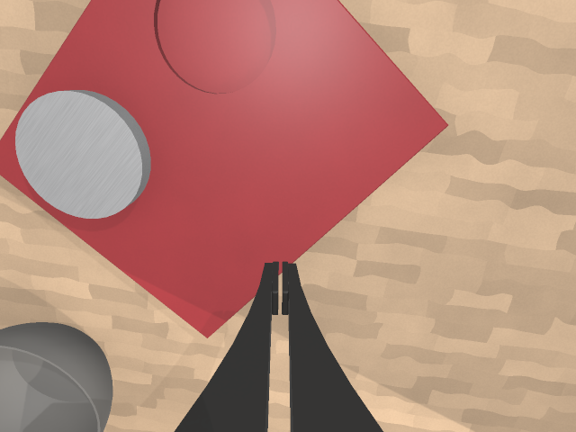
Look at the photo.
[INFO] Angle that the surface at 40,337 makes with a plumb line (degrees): 11
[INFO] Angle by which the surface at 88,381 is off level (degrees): 86
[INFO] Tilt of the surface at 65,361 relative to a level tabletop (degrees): 86
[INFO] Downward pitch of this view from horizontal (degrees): 69
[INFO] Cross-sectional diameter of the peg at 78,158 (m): 0.050
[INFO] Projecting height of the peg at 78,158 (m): 0.008
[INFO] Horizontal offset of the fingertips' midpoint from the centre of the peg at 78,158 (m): 0.086
